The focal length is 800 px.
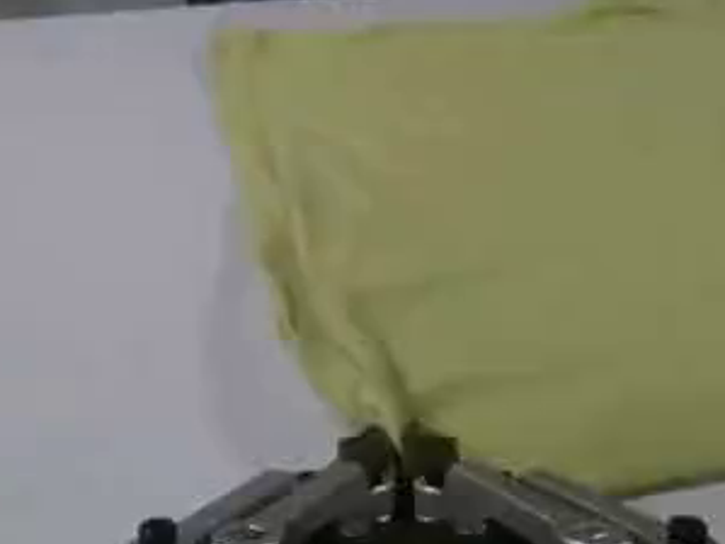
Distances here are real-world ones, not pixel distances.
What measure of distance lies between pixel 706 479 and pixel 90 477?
173 mm

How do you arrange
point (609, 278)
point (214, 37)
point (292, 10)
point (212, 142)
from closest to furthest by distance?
point (609, 278), point (212, 142), point (214, 37), point (292, 10)

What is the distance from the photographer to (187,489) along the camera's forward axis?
0.22 metres

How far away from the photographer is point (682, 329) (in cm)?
27.4

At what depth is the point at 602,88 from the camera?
45.2 centimetres

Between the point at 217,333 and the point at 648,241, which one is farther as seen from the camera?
the point at 648,241

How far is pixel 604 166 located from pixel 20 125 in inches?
12.24

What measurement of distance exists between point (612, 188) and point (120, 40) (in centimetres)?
36.8

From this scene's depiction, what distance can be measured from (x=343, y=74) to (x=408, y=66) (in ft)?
0.14

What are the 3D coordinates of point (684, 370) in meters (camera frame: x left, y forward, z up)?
(-0.103, 0.257, -0.031)

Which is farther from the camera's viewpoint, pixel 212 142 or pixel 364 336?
pixel 212 142

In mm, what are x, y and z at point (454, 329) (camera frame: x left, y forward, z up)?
(-32, 276, -19)

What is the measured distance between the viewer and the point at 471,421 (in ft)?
0.79

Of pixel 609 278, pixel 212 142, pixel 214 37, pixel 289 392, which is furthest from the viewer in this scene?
pixel 214 37

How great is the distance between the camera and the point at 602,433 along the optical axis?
9.25 inches

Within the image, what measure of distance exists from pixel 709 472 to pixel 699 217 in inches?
5.62

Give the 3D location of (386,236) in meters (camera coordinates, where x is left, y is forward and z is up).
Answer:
(-0.010, 0.327, 0.014)

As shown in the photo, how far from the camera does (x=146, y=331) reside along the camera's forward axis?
0.28m

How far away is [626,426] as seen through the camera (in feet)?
0.78

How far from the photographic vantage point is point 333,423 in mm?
244

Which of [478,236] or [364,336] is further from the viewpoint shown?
[478,236]

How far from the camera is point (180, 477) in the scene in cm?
22.8

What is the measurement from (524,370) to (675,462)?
5.3 cm
